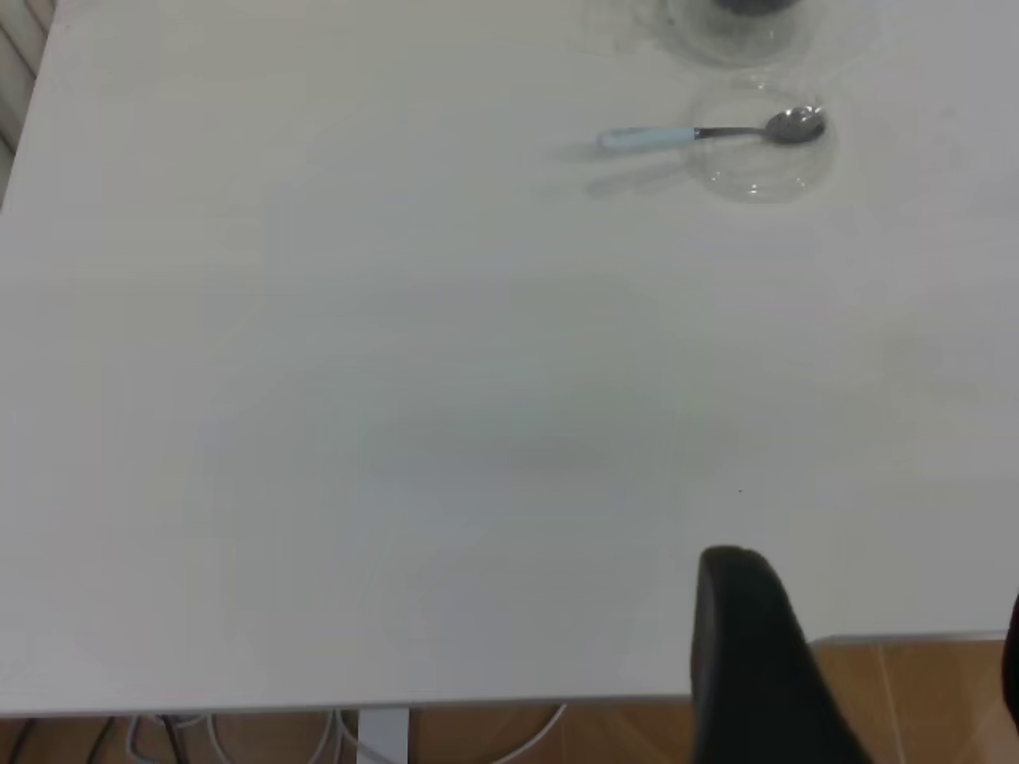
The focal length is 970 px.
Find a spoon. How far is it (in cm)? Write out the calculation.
Pixel: (798, 126)
Endpoints: (604, 149), (824, 122)
Span in the image = sqrt((824 - 604)^2 + (149 - 122)^2) = 222 px
True span: about 13.0 cm
Distance from the camera = focal length * true span / span in the image = 970 * 13.0 / 222 = 56.8 cm
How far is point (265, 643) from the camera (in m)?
0.457
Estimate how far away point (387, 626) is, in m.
0.459
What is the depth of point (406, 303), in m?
0.535
